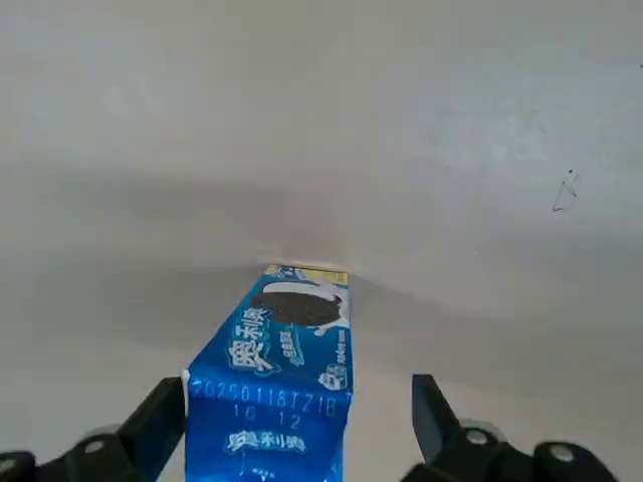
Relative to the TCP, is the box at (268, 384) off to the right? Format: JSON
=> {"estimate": false}
